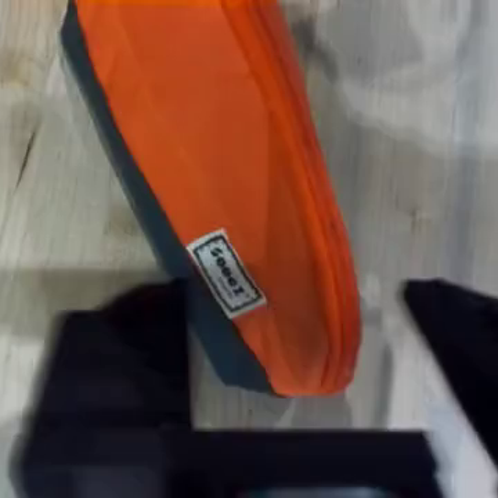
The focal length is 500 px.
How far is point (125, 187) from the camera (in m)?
0.25
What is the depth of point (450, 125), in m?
0.30
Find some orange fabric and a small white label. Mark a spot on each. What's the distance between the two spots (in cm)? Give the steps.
Orange fabric: pixel (195, 67), depth ≈ 18.3 cm
Small white label: pixel (238, 295), depth ≈ 19.9 cm
Difference in the image plane ≈ 8.6 cm
Depth difference = 19.9 - 18.3 = 1.6 cm
Total distance = sqrt(difference in the image plane^2 + depth difference^2) = sqrt(8.6^2 + 1.6^2) = 8.7 cm
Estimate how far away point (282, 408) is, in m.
0.25
